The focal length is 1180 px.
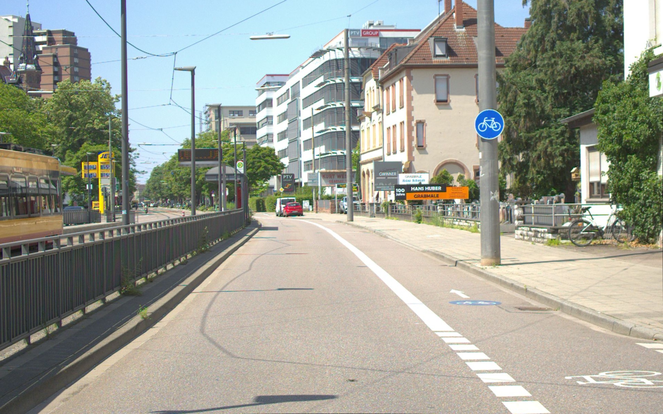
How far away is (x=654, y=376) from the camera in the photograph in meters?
9.49

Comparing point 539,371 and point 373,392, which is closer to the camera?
point 373,392

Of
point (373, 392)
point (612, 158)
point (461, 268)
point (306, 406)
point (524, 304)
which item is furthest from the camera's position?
point (612, 158)

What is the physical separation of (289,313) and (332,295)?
9.48 feet

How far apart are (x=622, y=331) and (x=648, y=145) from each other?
15.6 m

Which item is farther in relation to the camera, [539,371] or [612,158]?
[612,158]

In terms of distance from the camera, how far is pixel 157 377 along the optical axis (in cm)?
994

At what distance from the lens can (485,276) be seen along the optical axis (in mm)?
23173

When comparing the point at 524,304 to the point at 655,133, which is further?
the point at 655,133

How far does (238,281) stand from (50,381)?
41.1 ft

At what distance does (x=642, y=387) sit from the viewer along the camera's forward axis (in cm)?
894

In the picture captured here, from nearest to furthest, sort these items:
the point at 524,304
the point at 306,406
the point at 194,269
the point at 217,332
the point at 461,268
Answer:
the point at 306,406, the point at 217,332, the point at 524,304, the point at 194,269, the point at 461,268

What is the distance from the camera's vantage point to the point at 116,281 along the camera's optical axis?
50.0ft

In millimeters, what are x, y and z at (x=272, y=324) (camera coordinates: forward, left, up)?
(14348, 693, -1461)

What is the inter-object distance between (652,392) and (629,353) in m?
2.54

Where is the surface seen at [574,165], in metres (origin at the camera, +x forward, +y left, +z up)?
(47.23, -9.78, 1.50)

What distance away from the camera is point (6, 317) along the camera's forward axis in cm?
965

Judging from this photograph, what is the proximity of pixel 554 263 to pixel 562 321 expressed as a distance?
10.3 m

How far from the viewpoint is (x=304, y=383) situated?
9.39 meters

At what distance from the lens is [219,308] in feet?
53.7

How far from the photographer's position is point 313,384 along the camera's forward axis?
9337mm

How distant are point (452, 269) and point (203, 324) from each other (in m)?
11.9

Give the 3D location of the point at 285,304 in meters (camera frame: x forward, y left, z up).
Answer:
(17.15, 0.63, -1.46)
